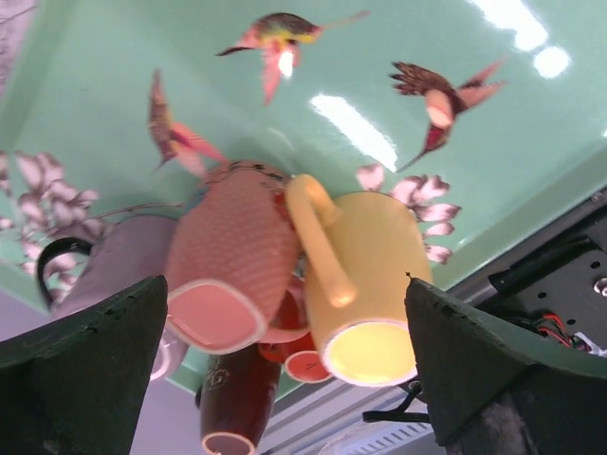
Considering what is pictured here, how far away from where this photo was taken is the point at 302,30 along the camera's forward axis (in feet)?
0.733

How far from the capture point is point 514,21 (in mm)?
216

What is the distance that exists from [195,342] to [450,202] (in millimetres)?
184

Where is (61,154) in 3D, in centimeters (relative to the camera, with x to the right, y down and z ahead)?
(-16.7, -5.0, 27.3)

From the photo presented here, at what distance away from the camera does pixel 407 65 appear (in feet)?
0.756

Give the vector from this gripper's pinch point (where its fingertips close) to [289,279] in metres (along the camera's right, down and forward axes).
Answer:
(-0.001, 0.010, 0.089)

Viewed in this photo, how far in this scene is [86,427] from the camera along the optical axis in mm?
89

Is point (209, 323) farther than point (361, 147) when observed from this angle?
No

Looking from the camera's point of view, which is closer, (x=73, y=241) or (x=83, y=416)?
(x=83, y=416)

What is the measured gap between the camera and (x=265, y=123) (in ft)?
0.829

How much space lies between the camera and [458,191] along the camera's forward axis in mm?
271

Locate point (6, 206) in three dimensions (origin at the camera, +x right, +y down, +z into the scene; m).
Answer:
(-0.226, -0.016, 0.300)

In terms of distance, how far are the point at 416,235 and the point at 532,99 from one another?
10.1 centimetres

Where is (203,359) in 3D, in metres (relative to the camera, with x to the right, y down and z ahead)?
(-0.096, 0.127, 0.386)

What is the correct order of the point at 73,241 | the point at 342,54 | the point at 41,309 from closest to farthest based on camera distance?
the point at 342,54
the point at 73,241
the point at 41,309

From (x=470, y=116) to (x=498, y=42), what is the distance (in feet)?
0.134

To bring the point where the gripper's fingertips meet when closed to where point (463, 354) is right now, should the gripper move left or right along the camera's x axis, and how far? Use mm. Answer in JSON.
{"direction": "right", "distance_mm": 45}

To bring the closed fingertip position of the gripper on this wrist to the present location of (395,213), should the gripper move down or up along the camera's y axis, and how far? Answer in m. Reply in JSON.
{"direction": "up", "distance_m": 0.029}

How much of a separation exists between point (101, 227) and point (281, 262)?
16.4cm

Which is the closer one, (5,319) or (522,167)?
(522,167)

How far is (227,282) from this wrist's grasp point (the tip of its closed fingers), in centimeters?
5.2

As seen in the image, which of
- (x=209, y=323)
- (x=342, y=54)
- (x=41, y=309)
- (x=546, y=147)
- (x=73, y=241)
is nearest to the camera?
(x=209, y=323)

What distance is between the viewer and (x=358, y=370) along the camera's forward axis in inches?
8.51

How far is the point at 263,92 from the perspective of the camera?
243 millimetres

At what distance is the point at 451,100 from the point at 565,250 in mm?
150

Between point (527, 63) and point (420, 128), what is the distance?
0.210ft

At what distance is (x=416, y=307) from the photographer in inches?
5.28
